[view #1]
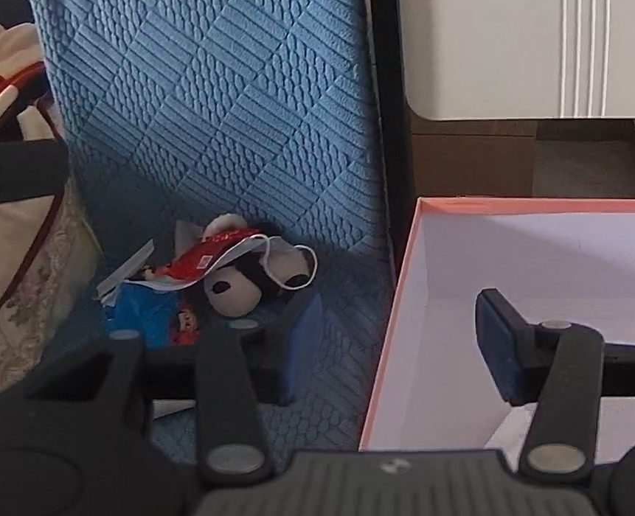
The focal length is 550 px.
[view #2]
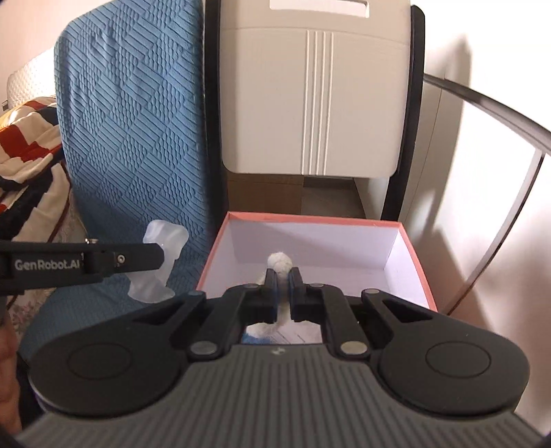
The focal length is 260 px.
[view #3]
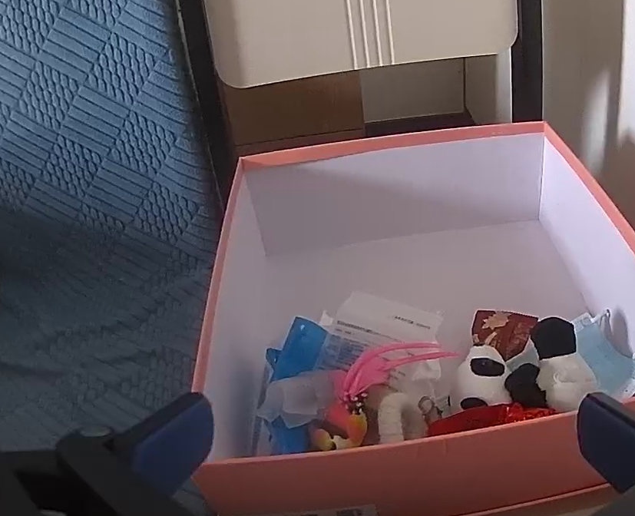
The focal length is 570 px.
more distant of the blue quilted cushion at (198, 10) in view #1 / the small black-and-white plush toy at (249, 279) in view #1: the small black-and-white plush toy
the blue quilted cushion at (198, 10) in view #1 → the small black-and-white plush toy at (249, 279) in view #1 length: 257 mm
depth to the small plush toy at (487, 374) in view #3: 366 mm
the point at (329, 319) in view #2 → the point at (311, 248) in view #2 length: 386 mm
